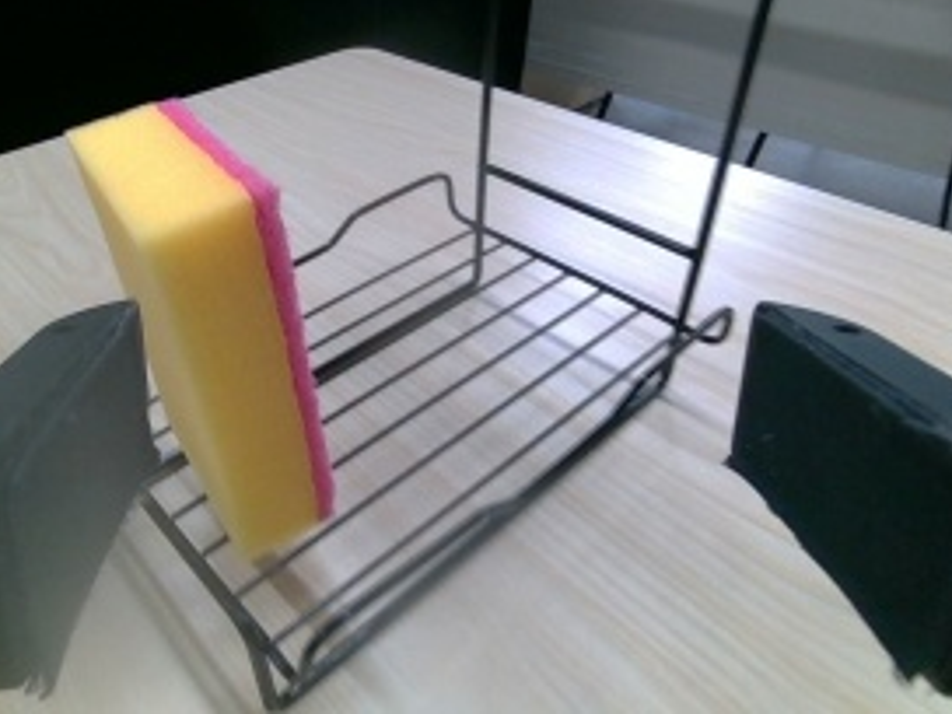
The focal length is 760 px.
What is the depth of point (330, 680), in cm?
21.7
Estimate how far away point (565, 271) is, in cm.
35.5
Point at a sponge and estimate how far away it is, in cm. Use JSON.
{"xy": [187, 208], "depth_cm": 15.7}
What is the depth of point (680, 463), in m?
0.276
